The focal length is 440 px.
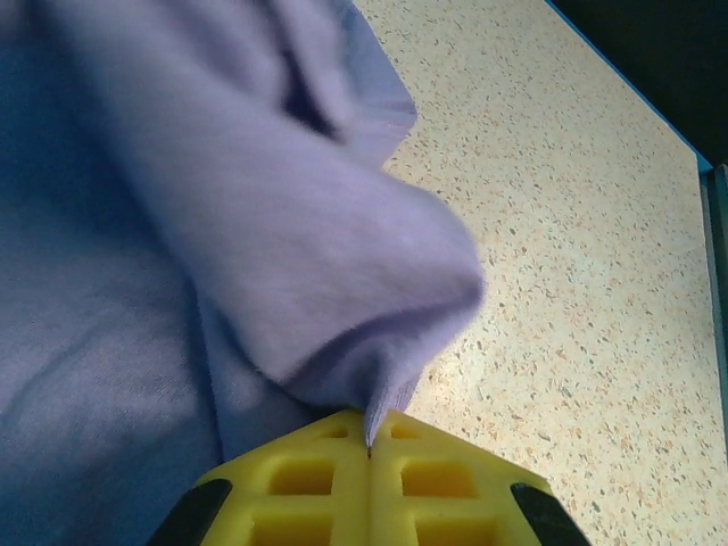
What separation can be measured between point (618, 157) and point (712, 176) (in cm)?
23.1

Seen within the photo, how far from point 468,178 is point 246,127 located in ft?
0.430

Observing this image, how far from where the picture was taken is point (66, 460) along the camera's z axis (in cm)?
9.4

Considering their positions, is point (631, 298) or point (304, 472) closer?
point (304, 472)

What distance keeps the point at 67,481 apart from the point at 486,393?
12.3 cm

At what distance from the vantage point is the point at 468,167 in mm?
218

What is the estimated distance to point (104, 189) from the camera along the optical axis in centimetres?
12.4

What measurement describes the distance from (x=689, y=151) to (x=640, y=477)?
395 mm

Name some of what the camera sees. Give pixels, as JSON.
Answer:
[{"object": "purple cloth", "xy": [375, 375]}]

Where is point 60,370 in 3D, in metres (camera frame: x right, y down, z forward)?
(-0.070, 0.023, 0.101)

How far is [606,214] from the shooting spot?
0.896ft

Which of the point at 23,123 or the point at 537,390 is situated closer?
the point at 23,123

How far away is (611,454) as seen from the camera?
0.173 metres

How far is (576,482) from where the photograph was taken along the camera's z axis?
0.157 m

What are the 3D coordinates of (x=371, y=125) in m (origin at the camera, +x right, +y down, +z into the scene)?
(0.003, -0.063, 0.191)

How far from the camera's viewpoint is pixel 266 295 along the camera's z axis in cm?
11.0

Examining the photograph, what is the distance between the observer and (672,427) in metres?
0.202

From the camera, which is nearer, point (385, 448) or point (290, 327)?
point (385, 448)
